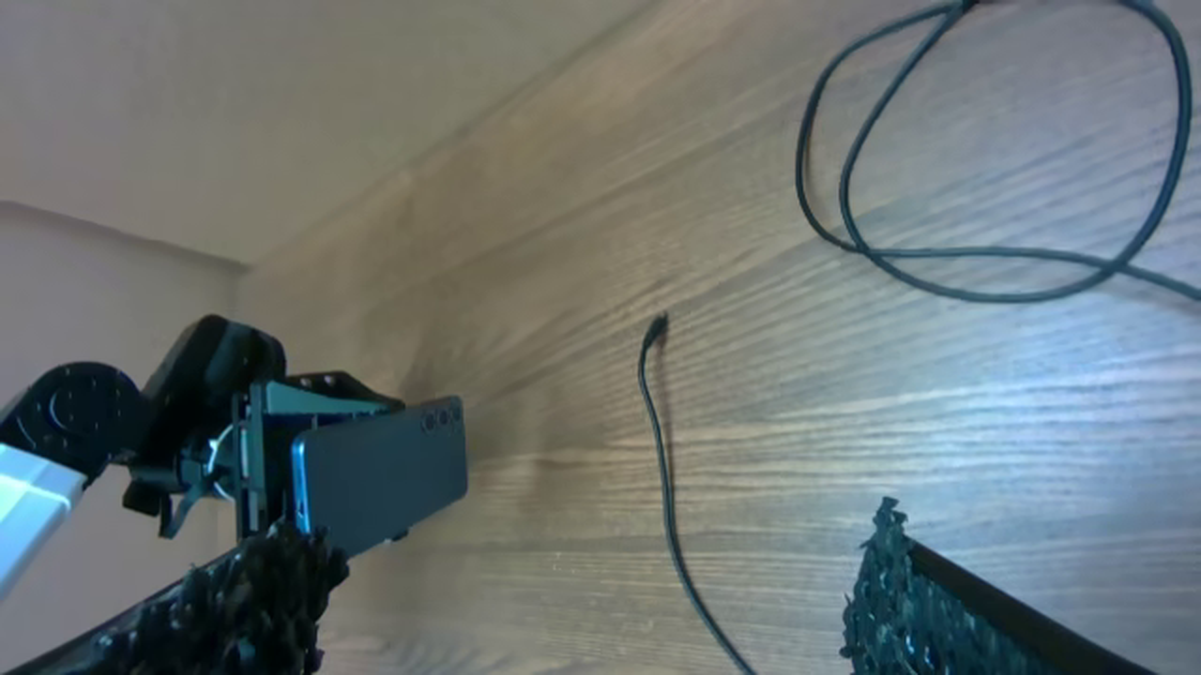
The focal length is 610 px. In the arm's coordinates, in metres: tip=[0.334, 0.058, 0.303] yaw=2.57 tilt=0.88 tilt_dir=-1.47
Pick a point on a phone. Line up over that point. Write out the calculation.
Phone: at (376, 469)
Where the gripper would land: (936, 493)
Gap right in the image ~ -0.266 m
Gap up in the image ~ 0.012 m
Image right, in the arm's axes = (cos(yaw), sin(yaw)) = (cos(2.57), sin(2.57)) = (-0.841, 0.541)
Image up, in the arm's axes = (-sin(yaw), cos(yaw)) = (-0.541, -0.841)
Move = gap right * image right + gap up * image up = -0.266 * (-0.841, 0.541) + 0.012 * (-0.541, -0.841) = (0.217, -0.154) m
Goal = tip + move = (0.334, 0.058) + (0.217, -0.154) = (0.551, -0.096) m
Length of the move = sqrt(0.217**2 + (-0.154)**2) = 0.266 m
Lined up before moving (within 0.02 m)? 0.266 >= 0.02, so no
